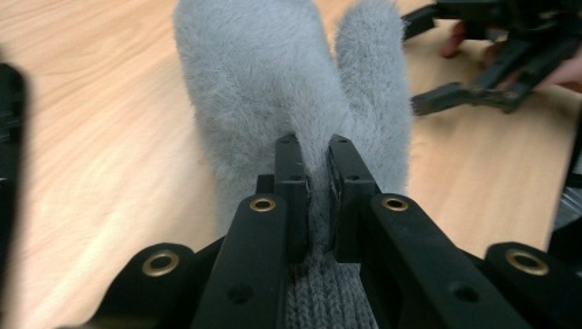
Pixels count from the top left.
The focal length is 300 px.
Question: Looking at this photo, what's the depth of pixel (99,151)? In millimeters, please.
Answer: Approximately 186 millimetres.

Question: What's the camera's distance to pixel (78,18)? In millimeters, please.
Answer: Approximately 225 millimetres.

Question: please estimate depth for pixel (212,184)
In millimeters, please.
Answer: Approximately 193 millimetres.

